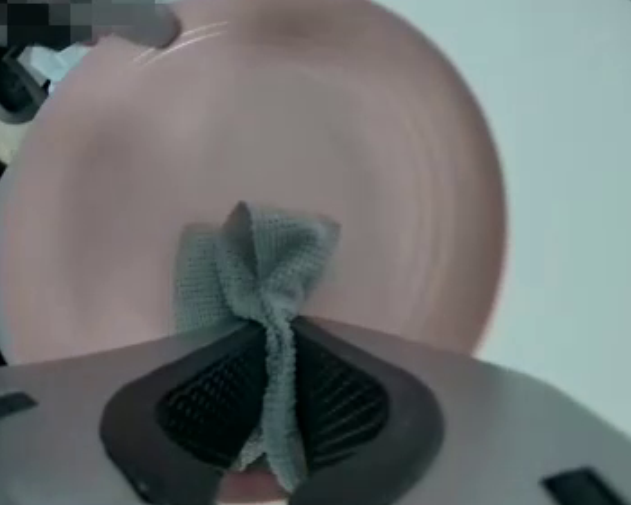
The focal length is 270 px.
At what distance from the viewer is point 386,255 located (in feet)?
0.398

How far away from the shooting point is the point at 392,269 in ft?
0.397

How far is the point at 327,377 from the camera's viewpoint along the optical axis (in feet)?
0.303

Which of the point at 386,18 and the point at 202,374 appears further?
the point at 386,18

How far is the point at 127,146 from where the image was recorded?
0.131 m

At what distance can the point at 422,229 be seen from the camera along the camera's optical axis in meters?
0.119

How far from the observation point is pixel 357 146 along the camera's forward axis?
0.408 ft

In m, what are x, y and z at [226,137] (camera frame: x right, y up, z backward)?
(-0.048, 0.061, -0.133)

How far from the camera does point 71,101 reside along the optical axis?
11.2 centimetres

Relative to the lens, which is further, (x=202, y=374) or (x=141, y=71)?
(x=141, y=71)

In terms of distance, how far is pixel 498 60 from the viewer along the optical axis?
12.8 cm

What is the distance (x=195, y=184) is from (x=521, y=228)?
0.168 m

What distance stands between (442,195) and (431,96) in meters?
0.045

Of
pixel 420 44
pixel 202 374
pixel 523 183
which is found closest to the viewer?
pixel 202 374

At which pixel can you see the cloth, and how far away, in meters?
[256, 260], 0.110 meters

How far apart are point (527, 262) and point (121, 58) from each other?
0.839ft

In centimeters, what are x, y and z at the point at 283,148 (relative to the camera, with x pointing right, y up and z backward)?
(-1.6, 5.2, -13.0)
